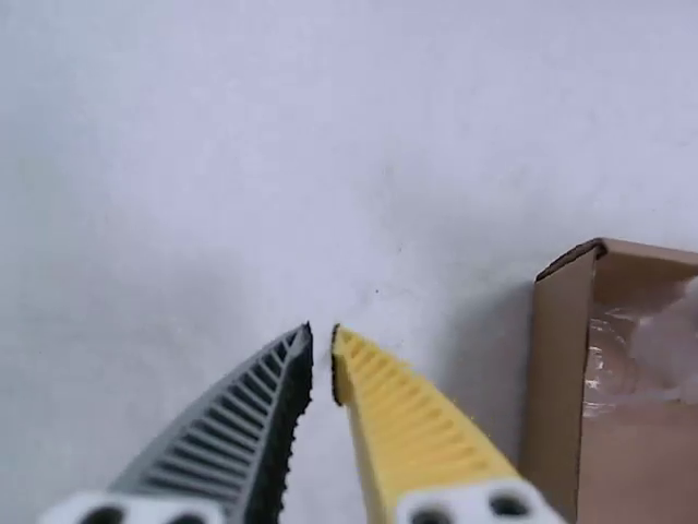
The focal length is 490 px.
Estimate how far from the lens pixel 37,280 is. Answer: ~20.0 cm
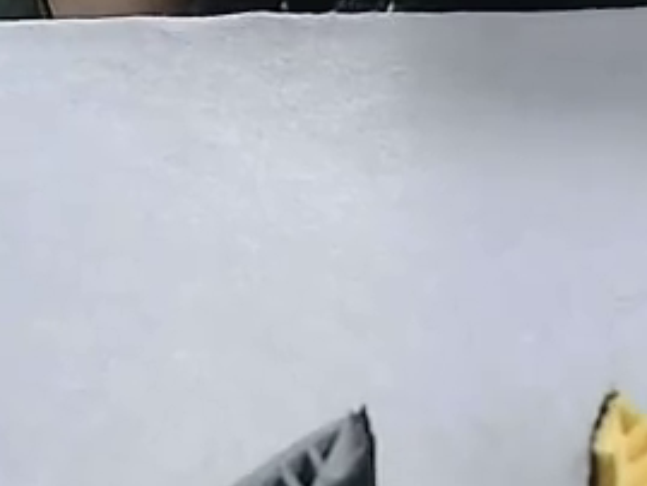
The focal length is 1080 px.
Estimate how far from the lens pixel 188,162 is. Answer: ~39.1 cm
